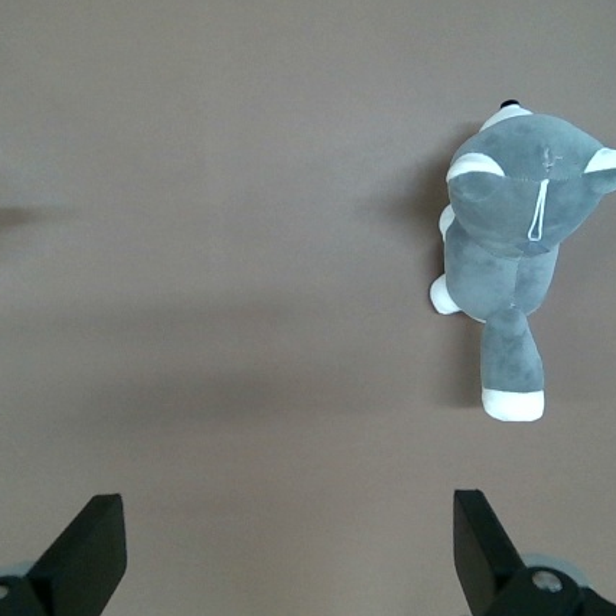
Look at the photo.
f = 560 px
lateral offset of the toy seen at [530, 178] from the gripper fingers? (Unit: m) right: 0.161m
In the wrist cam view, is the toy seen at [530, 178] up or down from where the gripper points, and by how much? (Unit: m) up: 0.117m
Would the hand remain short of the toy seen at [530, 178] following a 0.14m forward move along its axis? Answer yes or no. yes
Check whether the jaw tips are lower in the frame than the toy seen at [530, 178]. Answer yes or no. yes
